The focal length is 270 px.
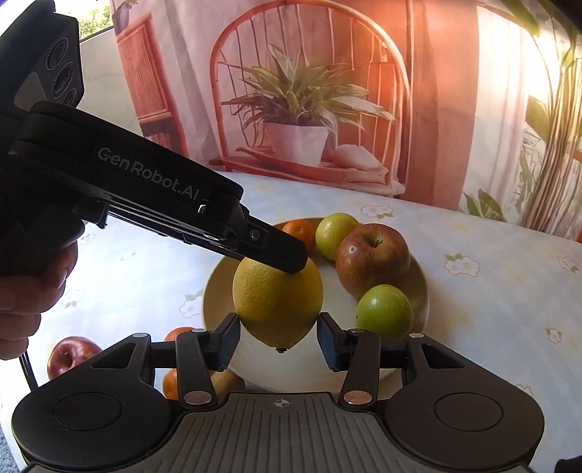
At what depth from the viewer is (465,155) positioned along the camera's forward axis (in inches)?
13.98

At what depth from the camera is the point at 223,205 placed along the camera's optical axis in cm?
8.3

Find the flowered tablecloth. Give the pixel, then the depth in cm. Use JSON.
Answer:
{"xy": [490, 291], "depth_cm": 21.6}

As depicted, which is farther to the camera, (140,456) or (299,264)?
(299,264)

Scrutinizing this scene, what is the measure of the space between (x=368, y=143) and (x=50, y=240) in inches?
18.39

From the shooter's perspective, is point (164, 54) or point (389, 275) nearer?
point (389, 275)

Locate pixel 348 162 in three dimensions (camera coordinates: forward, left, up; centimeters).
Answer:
(47.1, -12.8, 17.0)

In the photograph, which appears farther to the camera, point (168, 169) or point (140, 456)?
point (168, 169)

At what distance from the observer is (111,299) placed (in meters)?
0.28

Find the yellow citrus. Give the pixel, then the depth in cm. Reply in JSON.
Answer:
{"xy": [278, 299], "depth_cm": 12.6}

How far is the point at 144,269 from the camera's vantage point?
0.32 meters

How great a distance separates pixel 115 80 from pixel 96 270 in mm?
794

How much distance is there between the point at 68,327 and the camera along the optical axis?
25.3 centimetres

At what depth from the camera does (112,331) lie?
246 millimetres

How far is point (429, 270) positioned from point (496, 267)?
9.2 cm

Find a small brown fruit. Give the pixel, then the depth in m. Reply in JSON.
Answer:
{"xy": [227, 381], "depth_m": 0.173}

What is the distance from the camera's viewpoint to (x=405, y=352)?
83 mm

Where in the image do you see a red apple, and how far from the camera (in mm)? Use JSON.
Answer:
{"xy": [69, 355], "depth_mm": 162}

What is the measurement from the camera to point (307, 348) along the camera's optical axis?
208mm

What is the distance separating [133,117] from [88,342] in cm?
92.5

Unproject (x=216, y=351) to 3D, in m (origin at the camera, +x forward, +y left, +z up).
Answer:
(0.094, 0.023, -0.036)
